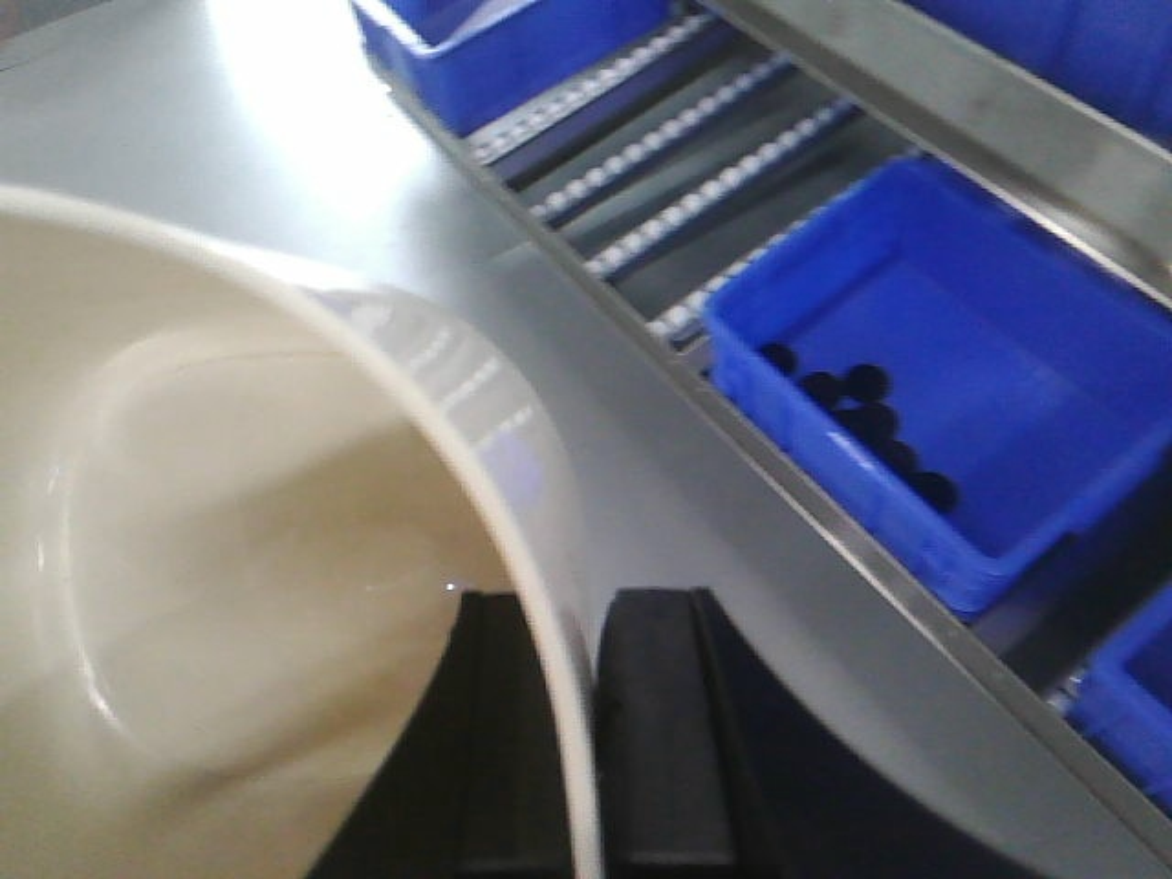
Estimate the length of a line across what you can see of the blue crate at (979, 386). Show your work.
True size ≈ 37.2 cm
Endpoints: (808, 224), (1112, 512)
Size in the image = √((1112 - 808)² + (512 - 224)²) = 419 px
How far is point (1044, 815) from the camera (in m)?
1.001
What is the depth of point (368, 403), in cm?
15.3
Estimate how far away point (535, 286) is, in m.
1.585
